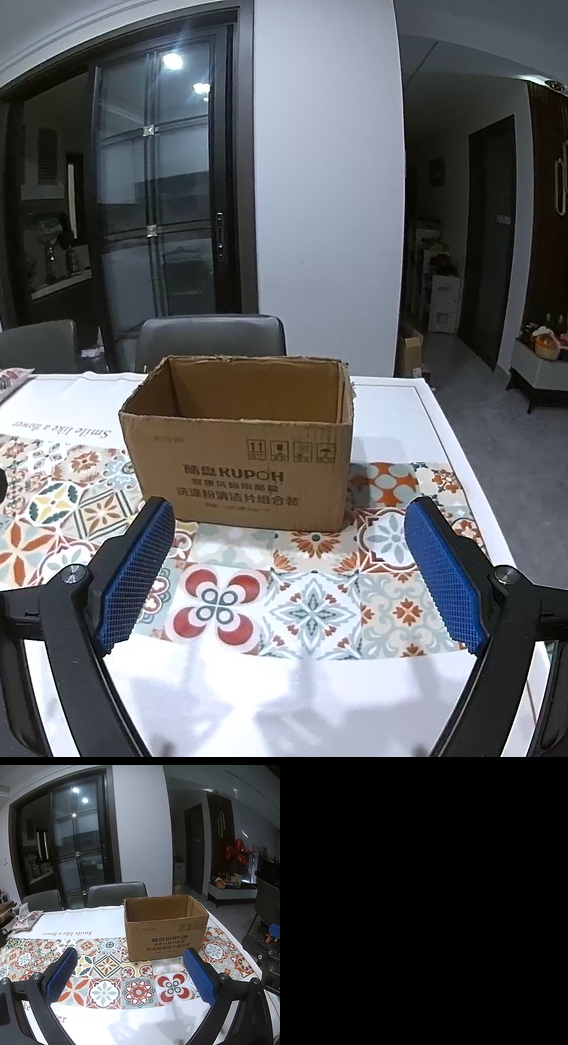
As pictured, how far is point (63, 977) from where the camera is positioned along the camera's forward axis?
73mm

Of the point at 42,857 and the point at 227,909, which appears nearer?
the point at 227,909

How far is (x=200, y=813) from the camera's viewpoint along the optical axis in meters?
2.099

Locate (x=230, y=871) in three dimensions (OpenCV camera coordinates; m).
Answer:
(1.894, -0.713, 2.227)

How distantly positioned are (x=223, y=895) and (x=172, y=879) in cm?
125.5

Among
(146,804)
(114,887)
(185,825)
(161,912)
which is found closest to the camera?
(161,912)

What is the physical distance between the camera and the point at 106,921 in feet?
1.990

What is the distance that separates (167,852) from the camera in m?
1.381

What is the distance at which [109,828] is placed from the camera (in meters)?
1.222

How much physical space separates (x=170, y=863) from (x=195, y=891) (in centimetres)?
190.2

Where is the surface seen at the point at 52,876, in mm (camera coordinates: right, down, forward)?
(-1817, -629, 2309)

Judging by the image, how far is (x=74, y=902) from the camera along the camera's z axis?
5.355 ft

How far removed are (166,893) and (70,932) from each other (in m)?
1.258

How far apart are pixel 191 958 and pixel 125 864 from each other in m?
1.398

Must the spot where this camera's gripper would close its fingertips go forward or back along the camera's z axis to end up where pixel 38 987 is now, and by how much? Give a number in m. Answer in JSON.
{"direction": "back", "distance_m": 0.079}

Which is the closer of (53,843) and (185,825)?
(53,843)

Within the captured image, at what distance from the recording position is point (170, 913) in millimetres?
473

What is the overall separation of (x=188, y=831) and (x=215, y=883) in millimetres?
1675

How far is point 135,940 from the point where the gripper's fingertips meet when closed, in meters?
0.213

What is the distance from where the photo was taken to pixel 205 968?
0.252 feet

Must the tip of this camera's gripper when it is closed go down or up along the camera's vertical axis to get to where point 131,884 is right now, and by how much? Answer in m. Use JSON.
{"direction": "up", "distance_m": 0.169}

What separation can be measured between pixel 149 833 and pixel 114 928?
114.9cm

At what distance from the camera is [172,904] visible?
458 mm

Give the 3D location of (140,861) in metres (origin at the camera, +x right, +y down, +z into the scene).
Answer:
(0.006, -0.478, 1.392)

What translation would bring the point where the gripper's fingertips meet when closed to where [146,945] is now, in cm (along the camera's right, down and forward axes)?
(3.0, 7.0, 22.0)

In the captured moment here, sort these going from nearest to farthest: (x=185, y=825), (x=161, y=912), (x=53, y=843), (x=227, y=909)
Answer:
(x=161, y=912)
(x=53, y=843)
(x=227, y=909)
(x=185, y=825)

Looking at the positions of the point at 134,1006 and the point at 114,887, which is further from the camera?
the point at 114,887
